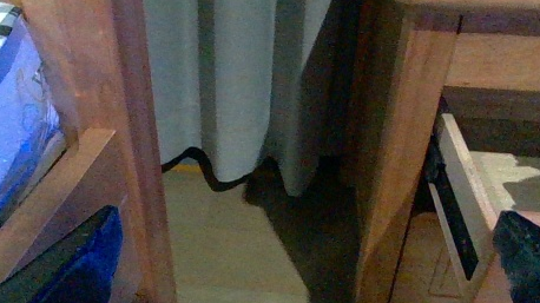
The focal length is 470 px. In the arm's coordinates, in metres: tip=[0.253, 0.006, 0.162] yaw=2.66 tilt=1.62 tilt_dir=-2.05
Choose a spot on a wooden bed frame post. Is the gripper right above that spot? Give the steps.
Wooden bed frame post: pixel (81, 40)
Going straight down, the gripper lands: below the picture
Gap right in the picture ≈ -0.127 m
Gap up in the picture ≈ 0.217 m
Picture right, in the arm's axes = (cos(yaw), sin(yaw)) = (cos(2.66), sin(2.66)) = (-0.886, 0.463)
Picture up, in the arm's axes = (-sin(yaw), cos(yaw)) = (-0.463, -0.886)
Move = gap right · picture right + gap up · picture up = -0.127 · (-0.886, 0.463) + 0.217 · (-0.463, -0.886) = (0.012, -0.251) m
New position = tip + move = (0.253, 0.006) + (0.012, -0.251) = (0.265, -0.245) m
Distance to move = √(0.012² + (-0.251)²) = 0.251 m
Lined up (within 0.02 m)? 0.251 ≥ 0.02, so no
